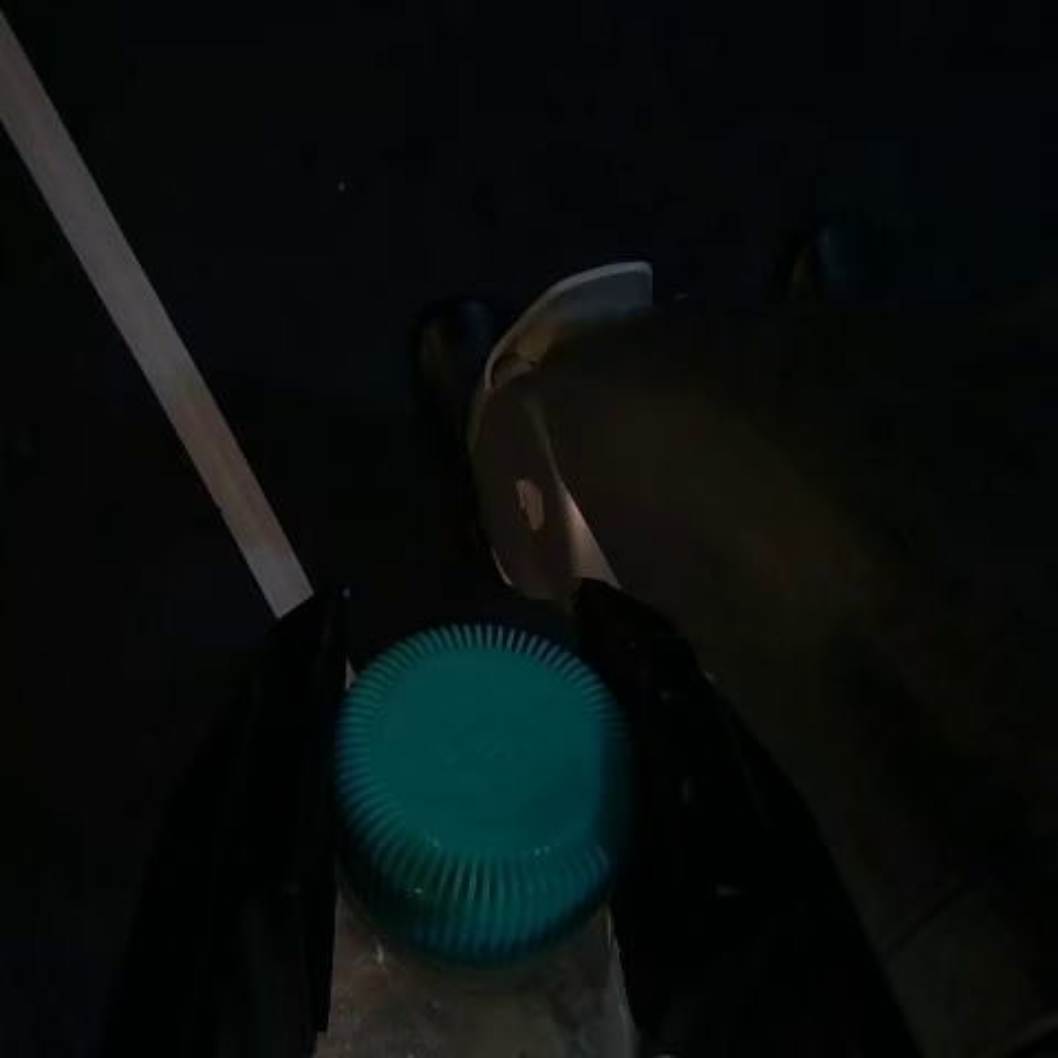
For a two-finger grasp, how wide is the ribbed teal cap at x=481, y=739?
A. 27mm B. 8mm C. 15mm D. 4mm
A. 27mm
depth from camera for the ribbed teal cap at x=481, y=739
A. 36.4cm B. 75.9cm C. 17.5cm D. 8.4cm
D. 8.4cm
